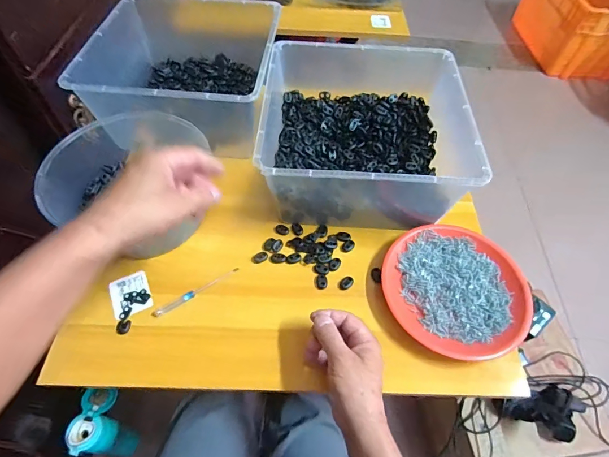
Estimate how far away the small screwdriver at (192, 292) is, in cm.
49.7
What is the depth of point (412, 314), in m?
0.489
